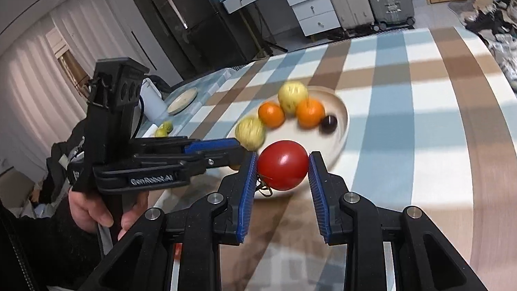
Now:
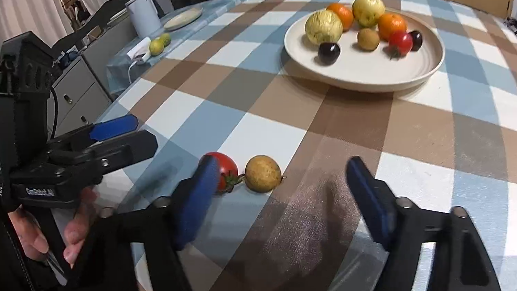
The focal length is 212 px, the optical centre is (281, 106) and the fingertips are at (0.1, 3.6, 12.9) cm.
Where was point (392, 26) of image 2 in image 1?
[306, 115]
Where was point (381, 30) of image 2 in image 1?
[299, 119]
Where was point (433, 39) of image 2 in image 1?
[345, 115]
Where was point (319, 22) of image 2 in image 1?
[241, 133]
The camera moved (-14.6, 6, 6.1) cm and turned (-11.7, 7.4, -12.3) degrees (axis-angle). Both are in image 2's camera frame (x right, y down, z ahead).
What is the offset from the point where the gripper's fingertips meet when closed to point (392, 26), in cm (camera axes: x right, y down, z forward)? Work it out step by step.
Same point in image 1: (306, 115)
Lens distortion: too large to triangulate
Estimated depth ≈ 23.4 cm
Right of the camera ≈ 14.5 cm
Down from the camera ≈ -10.5 cm
From the fingertips = (right, down, depth) − fingertips = (14.5, -10.5, 23.4) − (0.1, 3.6, 12.9) = (14.4, -14.1, 10.5) cm
Is that point where the fingertips would close? no
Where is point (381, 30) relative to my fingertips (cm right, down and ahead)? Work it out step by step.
Same point in image 1: (299, 119)
Lens distortion: too large to triangulate
Estimated depth ≈ 24.8 cm
Right of the camera ≈ 13.4 cm
Down from the camera ≈ -10.3 cm
From the fingertips = (right, down, depth) − fingertips = (13.4, -10.3, 24.8) − (0.1, 3.6, 12.9) = (13.3, -13.9, 11.9) cm
Is that point where the fingertips would close? no
